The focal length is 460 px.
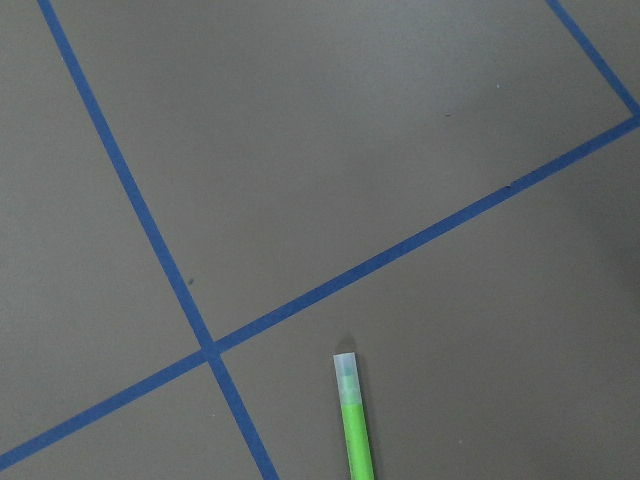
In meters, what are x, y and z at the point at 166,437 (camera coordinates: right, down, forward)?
(-0.111, 0.141, 0.335)

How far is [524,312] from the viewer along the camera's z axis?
0.354 meters

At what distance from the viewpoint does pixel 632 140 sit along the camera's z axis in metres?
0.385

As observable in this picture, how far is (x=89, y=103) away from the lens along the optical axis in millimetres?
395

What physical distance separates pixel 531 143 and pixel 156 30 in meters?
0.338

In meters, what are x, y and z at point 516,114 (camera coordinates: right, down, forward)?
(0.165, -0.107, 0.390)

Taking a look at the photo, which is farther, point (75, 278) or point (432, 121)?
point (432, 121)

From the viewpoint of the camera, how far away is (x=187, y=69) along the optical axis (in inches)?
15.79

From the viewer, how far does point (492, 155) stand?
382 millimetres

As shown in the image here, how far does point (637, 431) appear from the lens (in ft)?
1.097

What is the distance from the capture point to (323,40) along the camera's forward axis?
1.334ft

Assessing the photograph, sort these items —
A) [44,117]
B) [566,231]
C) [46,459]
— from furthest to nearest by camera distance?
[44,117] → [566,231] → [46,459]

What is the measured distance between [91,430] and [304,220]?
220 mm

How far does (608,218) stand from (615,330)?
0.088 m

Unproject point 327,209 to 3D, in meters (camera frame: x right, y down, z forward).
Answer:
(0.006, -0.026, 0.372)

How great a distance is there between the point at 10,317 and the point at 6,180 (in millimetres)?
113

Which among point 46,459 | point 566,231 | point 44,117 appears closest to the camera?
point 46,459

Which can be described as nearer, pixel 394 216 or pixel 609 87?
pixel 394 216

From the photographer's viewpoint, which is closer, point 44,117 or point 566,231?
point 566,231

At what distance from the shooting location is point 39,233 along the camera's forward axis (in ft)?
1.210

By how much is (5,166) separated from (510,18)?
451 mm

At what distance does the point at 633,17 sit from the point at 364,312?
358 millimetres

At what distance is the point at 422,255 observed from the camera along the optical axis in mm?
364
